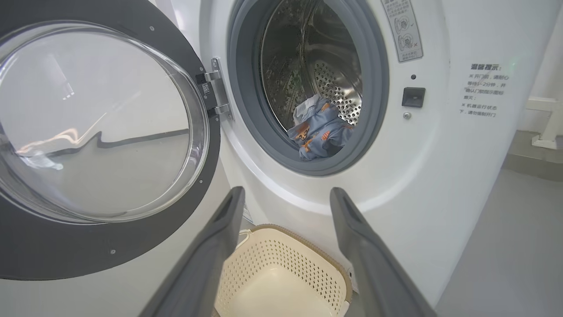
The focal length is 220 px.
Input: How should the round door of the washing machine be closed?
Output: Swing it gently on its hinge and press until it latches, keeping fabric clear of the seal.
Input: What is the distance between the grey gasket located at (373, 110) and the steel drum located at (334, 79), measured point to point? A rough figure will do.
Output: 0.45m
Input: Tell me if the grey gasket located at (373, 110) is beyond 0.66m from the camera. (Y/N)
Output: N
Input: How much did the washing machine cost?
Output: Can't tell from the photo.
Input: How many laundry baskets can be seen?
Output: One
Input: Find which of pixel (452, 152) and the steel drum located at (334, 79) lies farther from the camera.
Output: the steel drum located at (334, 79)
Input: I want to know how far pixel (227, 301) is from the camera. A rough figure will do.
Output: 0.54m
